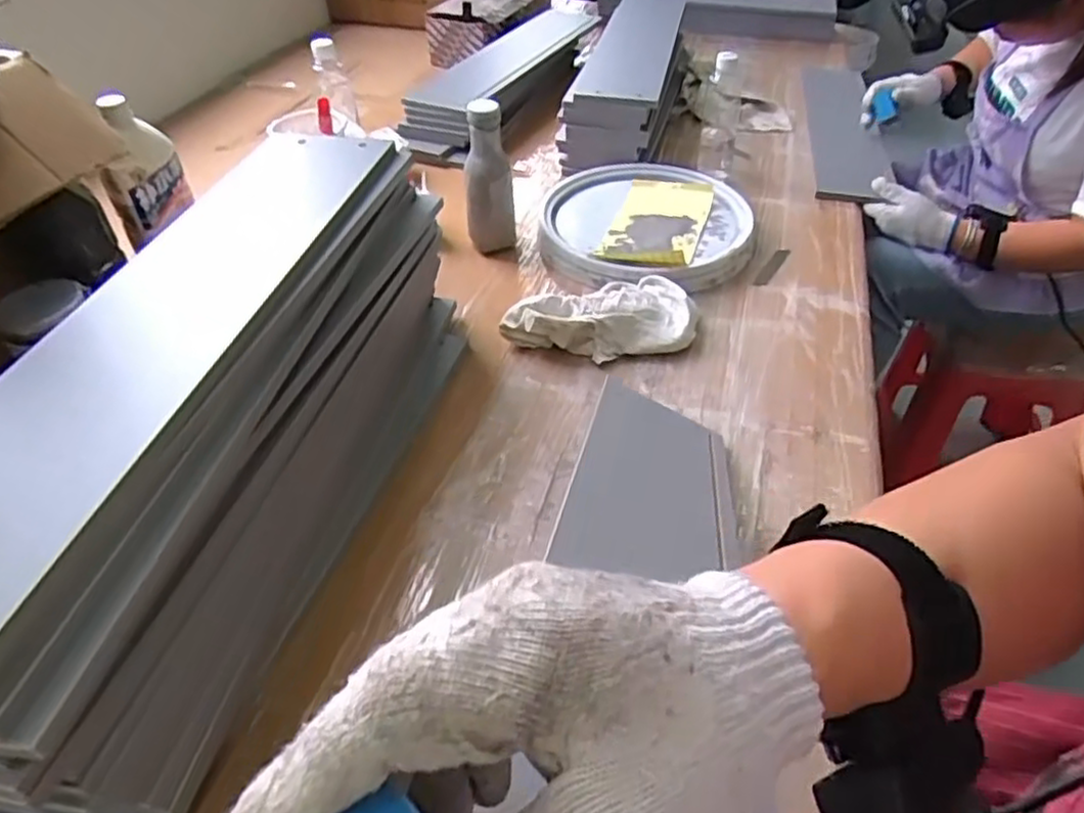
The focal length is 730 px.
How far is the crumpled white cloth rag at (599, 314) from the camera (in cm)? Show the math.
Edges: (506, 339), (697, 308)
Actual size ≈ 22.8 cm
Size in the image = √((697 − 506)² + (339 − 308)²) = 193 px
Distance from the camera = focal length × actual size ÷ size in the image = 730 × 22.8 ÷ 193 = 86.2 cm
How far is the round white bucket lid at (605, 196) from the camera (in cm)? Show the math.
Edges: (539, 222), (756, 232)
Actual size ≈ 31.1 cm
Size in the image = √((756 − 539)² + (232 − 222)²) = 217 px
Distance from the camera = focal length × actual size ÷ size in the image = 730 × 31.1 ÷ 217 = 104.6 cm
